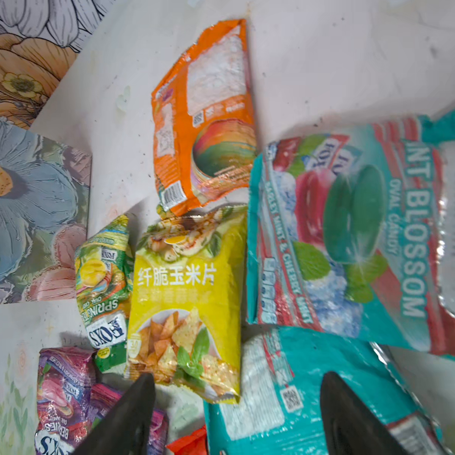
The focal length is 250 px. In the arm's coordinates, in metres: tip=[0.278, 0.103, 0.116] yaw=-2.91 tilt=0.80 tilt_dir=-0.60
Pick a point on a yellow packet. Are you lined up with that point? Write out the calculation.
Yellow packet: pixel (190, 250)
Spot straight below the gripper: (314, 334)
Offset right in the image ≈ -0.103 m
Offset up in the image ≈ 0.052 m
Image right, in the arm's axes = (cos(yaw), sin(yaw)) = (cos(-2.91), sin(-2.91)) = (-0.973, -0.230)
Image up, in the arm's axes = (-sin(yaw), cos(yaw)) = (0.230, -0.973)
Move = offset right × image right + offset up × image up = -0.103 × (-0.973, -0.230) + 0.052 × (0.230, -0.973) = (0.112, -0.027) m
Goal = tip + move = (0.278, 0.103) + (0.112, -0.027) = (0.390, 0.076) m
Distance to move = √(0.112² + (-0.027)²) = 0.115 m
Lined up (within 0.02 m)? 0.115 ≥ 0.02, so no
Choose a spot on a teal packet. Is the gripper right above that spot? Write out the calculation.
Teal packet: pixel (273, 422)
Spot straight below the gripper: (314, 334)
Offset right in the image ≈ -0.025 m
Offset up in the image ≈ -0.054 m
Image right, in the arm's axes = (cos(yaw), sin(yaw)) = (cos(-2.91), sin(-2.91)) = (-0.973, -0.230)
Image up, in the arm's axes = (-sin(yaw), cos(yaw)) = (0.230, -0.973)
Move = offset right × image right + offset up × image up = -0.025 × (-0.973, -0.230) + (-0.054) × (0.230, -0.973) = (0.012, 0.058) m
Goal = tip + move = (0.278, 0.103) + (0.012, 0.058) = (0.290, 0.161) m
Distance to move = √(0.012² + 0.058²) = 0.059 m
Lined up (within 0.02 m)? 0.059 ≥ 0.02, so no
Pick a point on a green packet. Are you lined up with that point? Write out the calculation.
Green packet: pixel (104, 259)
Spot straight below the gripper: (314, 334)
Offset right in the image ≈ -0.237 m
Offset up in the image ≈ 0.046 m
Image right, in the arm's axes = (cos(yaw), sin(yaw)) = (cos(-2.91), sin(-2.91)) = (-0.973, -0.230)
Image up, in the arm's axes = (-sin(yaw), cos(yaw)) = (0.230, -0.973)
Move = offset right × image right + offset up × image up = -0.237 × (-0.973, -0.230) + 0.046 × (0.230, -0.973) = (0.241, 0.010) m
Goal = tip + move = (0.278, 0.103) + (0.241, 0.010) = (0.519, 0.113) m
Distance to move = √(0.241² + 0.010²) = 0.241 m
Lined up (within 0.02 m)? 0.241 ≥ 0.02, so no
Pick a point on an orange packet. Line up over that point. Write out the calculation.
Orange packet: pixel (205, 147)
Spot straight below the gripper: (314, 334)
Offset right in the image ≈ -0.088 m
Offset up in the image ≈ 0.134 m
Image right, in the arm's axes = (cos(yaw), sin(yaw)) = (cos(-2.91), sin(-2.91)) = (-0.973, -0.230)
Image up, in the arm's axes = (-sin(yaw), cos(yaw)) = (0.230, -0.973)
Move = offset right × image right + offset up × image up = -0.088 × (-0.973, -0.230) + 0.134 × (0.230, -0.973) = (0.116, -0.110) m
Goal = tip + move = (0.278, 0.103) + (0.116, -0.110) = (0.394, -0.007) m
Distance to move = √(0.116² + (-0.110)²) = 0.160 m
Already lined up (within 0.02 m)? 0.160 ≥ 0.02, so no
